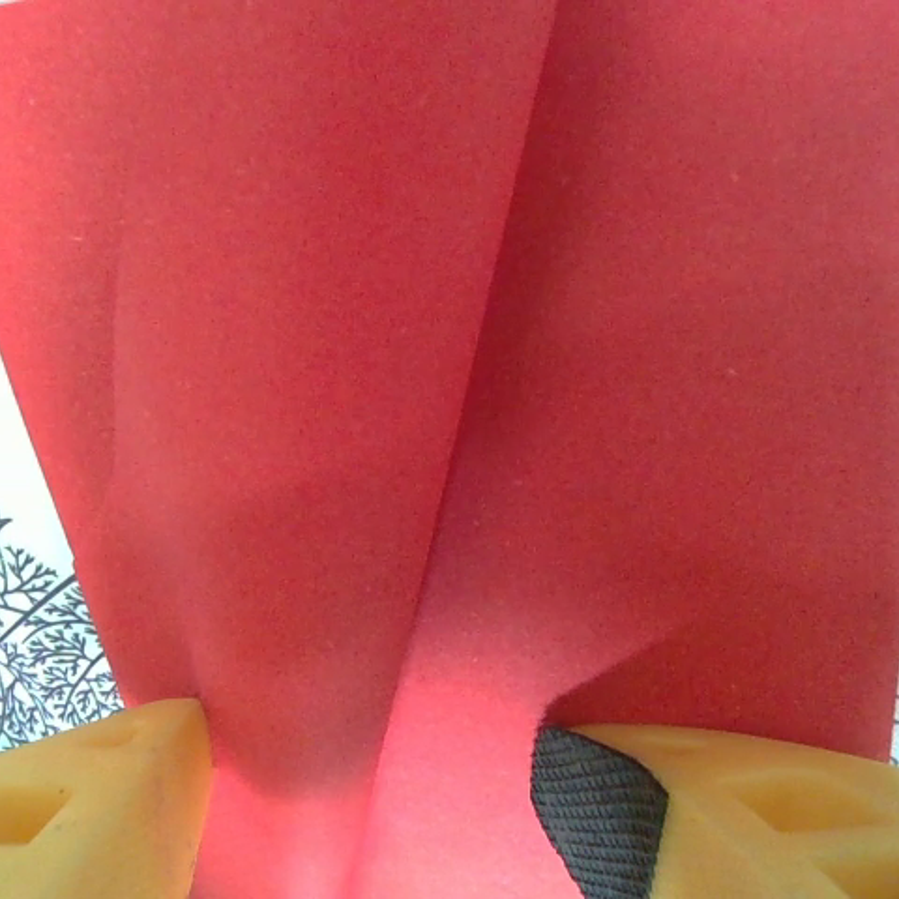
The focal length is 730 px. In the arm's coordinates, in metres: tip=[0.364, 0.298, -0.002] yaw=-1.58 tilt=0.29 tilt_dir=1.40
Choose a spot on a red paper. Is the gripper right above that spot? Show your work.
Red paper: pixel (229, 210)
Spot straight below the gripper: (404, 727)
Offset right in the image ~ -0.011 m
Offset up in the image ~ 0.064 m
Image right, in the arm's axes = (cos(yaw), sin(yaw)) = (cos(-1.58), sin(-1.58)) = (-0.009, -1.000)
Image up, in the arm's axes = (-sin(yaw), cos(yaw)) = (1.000, -0.009)
Move = offset right * image right + offset up * image up = -0.011 * (-0.009, -1.000) + 0.064 * (1.000, -0.009) = (0.064, 0.010) m
Goal = tip + move = (0.364, 0.298) + (0.064, 0.010) = (0.428, 0.308) m
Length of the move = sqrt(0.064**2 + 0.010**2) = 0.065 m
Lined up (within 0.02 m)? 0.065 >= 0.02, so no
